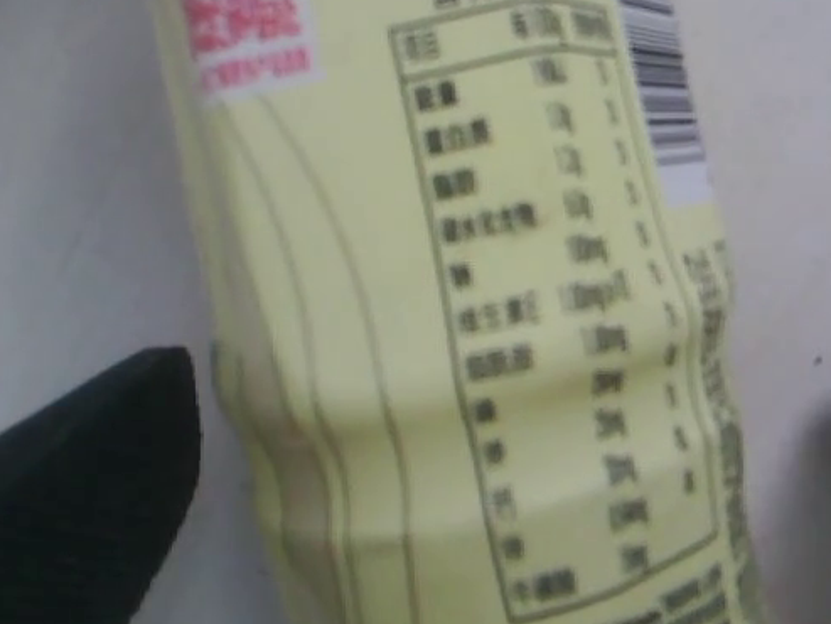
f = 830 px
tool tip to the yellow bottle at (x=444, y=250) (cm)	5.6
